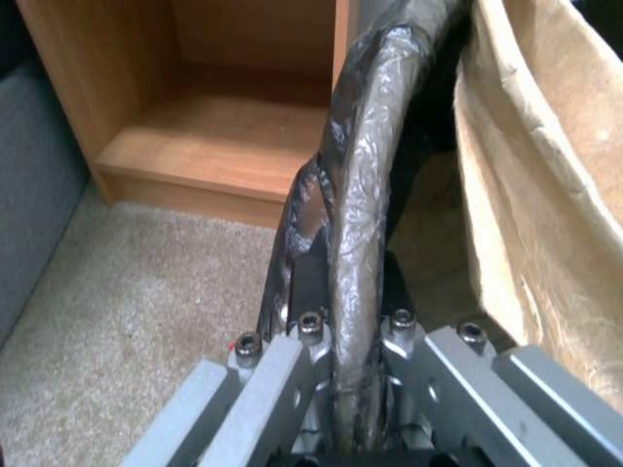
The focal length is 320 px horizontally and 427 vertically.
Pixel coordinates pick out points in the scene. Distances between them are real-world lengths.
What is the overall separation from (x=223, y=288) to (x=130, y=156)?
234mm

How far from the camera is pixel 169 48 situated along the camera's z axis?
0.650 metres

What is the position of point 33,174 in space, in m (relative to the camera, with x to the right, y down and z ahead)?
(-0.382, -0.061, 0.432)

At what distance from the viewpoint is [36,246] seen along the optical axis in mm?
442

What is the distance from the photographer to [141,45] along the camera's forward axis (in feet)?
1.884

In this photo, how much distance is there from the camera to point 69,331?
16.47 inches

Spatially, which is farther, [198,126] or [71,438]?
[198,126]

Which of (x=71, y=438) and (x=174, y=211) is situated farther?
(x=174, y=211)

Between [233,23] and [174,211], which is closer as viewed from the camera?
[174,211]

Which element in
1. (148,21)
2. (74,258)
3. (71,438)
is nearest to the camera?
(71,438)

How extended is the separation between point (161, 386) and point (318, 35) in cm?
54.2

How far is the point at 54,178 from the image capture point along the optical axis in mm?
481

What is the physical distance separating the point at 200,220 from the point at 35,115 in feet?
0.793

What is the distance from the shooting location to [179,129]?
556 mm

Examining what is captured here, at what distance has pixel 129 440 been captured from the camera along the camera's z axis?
354 millimetres

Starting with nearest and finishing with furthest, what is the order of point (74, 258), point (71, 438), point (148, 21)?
1. point (71, 438)
2. point (74, 258)
3. point (148, 21)

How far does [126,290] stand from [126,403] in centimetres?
12.9

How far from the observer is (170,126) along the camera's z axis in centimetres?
56.0

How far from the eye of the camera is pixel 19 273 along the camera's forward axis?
41.3 cm

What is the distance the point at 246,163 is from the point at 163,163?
5.25 inches

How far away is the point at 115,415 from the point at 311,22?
584mm

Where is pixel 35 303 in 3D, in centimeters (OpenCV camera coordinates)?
(-38.5, 7.3, 43.8)

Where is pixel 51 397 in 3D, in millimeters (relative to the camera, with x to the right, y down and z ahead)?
(-311, 147, 376)
